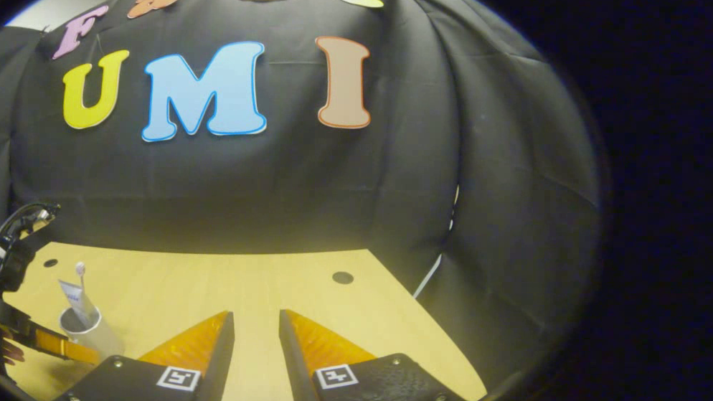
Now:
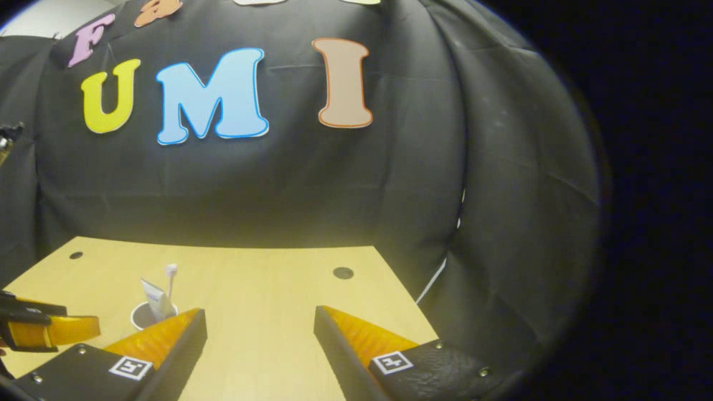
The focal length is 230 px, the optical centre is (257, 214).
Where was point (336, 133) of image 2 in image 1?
[333, 133]
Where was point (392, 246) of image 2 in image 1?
[386, 249]
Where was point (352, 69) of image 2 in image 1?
[353, 68]
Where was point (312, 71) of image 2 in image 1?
[313, 68]
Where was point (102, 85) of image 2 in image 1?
[85, 77]
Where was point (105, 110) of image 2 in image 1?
[87, 103]
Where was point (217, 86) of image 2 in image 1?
[212, 79]
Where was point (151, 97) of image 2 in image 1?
[138, 89]
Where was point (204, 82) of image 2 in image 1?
[198, 75]
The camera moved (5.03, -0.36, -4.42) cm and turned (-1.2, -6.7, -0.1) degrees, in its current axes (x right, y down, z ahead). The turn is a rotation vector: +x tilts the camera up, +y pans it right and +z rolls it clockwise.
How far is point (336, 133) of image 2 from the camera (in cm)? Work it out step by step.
Match in image 1: (333, 133)
Lens distortion: too large to triangulate
Depth by eye ≈ 54.0 cm
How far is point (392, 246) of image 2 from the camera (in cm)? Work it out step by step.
Match in image 1: (386, 249)
Lens distortion: too large to triangulate
Depth by eye ≈ 60.9 cm
